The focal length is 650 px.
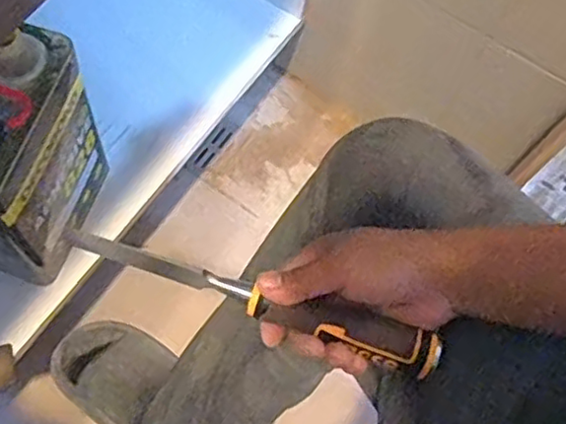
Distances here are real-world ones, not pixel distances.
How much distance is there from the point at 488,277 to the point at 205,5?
600 millimetres

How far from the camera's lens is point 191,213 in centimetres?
95.0

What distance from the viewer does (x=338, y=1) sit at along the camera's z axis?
841 millimetres

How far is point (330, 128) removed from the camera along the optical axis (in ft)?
3.377

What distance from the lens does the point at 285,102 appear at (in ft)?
3.397

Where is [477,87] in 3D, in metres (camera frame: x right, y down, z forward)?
(0.241, -0.156, 0.821)

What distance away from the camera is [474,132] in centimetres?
88.6

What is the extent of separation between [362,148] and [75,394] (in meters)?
0.496

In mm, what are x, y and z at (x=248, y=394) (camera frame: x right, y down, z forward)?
(-36, 189, 690)

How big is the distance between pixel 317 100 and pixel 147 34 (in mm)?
301

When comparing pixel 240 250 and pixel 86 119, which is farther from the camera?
pixel 240 250

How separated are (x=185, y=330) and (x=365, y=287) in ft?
1.728

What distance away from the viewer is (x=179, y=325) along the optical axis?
0.918 meters

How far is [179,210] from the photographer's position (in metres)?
0.952

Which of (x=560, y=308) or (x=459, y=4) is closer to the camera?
(x=560, y=308)

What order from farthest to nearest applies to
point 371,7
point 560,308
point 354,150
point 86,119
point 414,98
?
1. point 414,98
2. point 371,7
3. point 86,119
4. point 354,150
5. point 560,308

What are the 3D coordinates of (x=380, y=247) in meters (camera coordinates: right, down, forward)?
(0.065, 0.023, 0.449)

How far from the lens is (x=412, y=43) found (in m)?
0.825

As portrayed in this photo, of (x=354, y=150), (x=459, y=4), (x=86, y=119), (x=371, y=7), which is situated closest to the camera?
(x=354, y=150)

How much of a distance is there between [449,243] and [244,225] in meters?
0.541

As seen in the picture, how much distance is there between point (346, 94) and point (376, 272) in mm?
590

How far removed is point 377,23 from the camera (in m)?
0.831

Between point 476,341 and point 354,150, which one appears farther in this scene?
point 354,150
